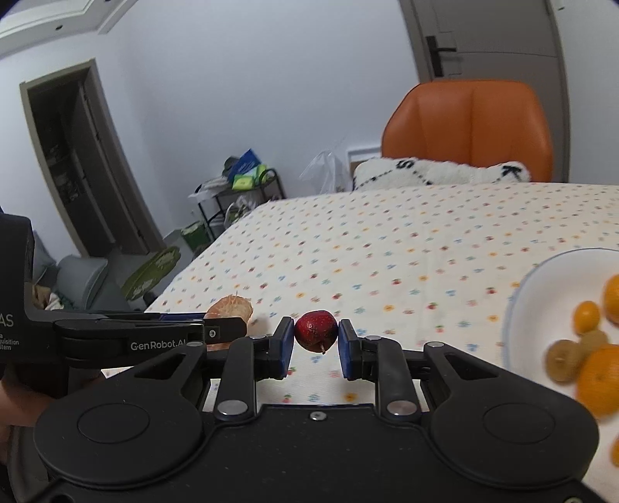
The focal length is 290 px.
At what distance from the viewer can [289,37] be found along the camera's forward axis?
1331mm

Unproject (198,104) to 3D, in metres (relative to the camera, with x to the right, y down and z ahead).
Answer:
(-0.875, -1.101, 1.767)

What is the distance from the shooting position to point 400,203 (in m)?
0.399

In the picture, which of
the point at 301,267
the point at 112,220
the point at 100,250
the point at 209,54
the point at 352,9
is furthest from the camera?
the point at 100,250

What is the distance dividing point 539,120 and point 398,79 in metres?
1.102

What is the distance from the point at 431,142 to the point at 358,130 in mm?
972

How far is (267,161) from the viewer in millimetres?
1882

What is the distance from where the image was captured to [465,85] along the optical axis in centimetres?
60.7

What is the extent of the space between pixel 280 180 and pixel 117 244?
2355 mm

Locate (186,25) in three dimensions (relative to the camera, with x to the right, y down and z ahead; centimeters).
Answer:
(-93.5, -163.0, 139.6)

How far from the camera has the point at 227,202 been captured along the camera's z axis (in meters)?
2.097

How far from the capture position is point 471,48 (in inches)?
41.38

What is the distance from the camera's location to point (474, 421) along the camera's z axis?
0.047 metres

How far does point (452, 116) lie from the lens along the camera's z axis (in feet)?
2.098

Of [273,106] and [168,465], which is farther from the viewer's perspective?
[273,106]

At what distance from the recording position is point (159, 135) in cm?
203.0

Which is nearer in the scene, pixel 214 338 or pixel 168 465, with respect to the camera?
pixel 168 465

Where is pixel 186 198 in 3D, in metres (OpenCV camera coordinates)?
(-1.172, -0.503, 2.343)

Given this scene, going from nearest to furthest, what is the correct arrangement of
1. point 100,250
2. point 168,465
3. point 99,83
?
point 168,465 < point 99,83 < point 100,250

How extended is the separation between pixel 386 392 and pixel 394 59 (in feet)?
5.442

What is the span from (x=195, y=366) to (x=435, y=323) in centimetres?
18.4

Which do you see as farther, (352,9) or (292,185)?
(292,185)

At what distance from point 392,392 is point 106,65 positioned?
3.118m
